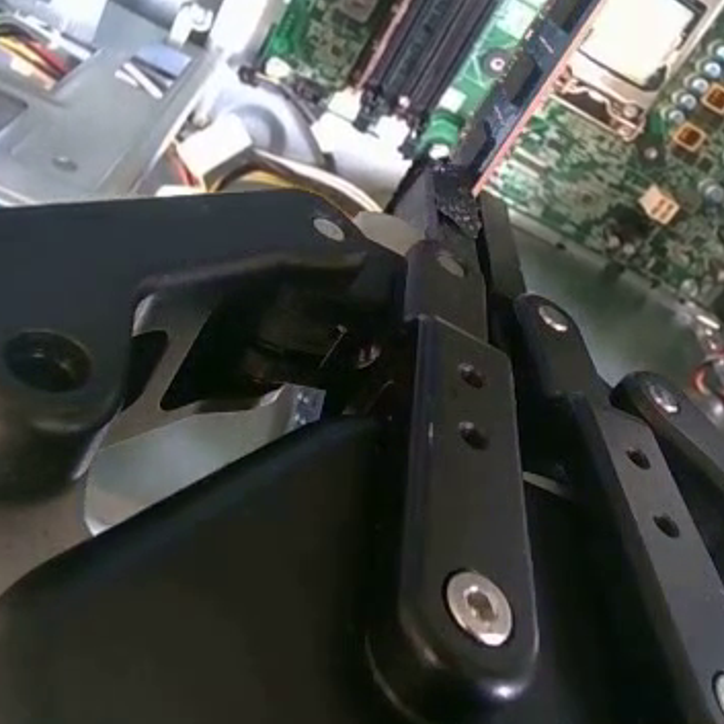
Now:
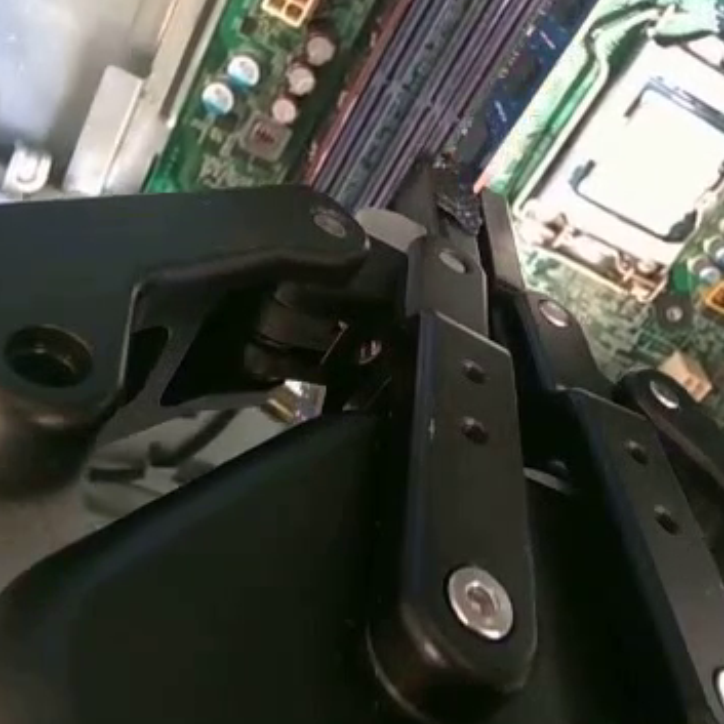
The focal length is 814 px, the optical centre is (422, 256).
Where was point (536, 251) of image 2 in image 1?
[549, 98]
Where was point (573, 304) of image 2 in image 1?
[575, 145]
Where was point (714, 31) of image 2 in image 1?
out of view
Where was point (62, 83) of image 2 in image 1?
out of view
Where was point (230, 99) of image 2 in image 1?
out of view
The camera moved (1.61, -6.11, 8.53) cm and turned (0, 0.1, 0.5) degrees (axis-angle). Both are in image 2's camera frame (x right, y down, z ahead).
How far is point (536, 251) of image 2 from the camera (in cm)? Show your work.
In image 1: (549, 98)
Lens distortion: small
Without the rotation = (549, 98) rotated by (0, -0.1, -0.5) degrees = (546, 97)
Parallax in y = 97 − 251 = -154 px
Pixels from centre = 97 − 256 = -159 px
Depth = (focal length × move down − pixels from centre × move ahead) / parallax = (814 × (-6.11) − (-159) × 8.53) / (-154) = (-4973.54 − (-1356.27)) / (-154) = -3617.27 / (-154) = 23.5 cm
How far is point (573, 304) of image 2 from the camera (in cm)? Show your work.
In image 1: (575, 145)
Lens distortion: small
Without the rotation = (575, 145) rotated by (0, -0.1, -0.5) degrees = (573, 144)
Parallax in y = 144 − 304 = -160 px
Pixels from centre = 144 − 256 = -112 px
Depth = (focal length × move down − pixels from centre × move ahead) / parallax = (814 × (-6.11) − (-112) × 8.53) / (-160) = (-4973.54 − (-955.36)) / (-160) = -4018.18 / (-160) = 25.1 cm
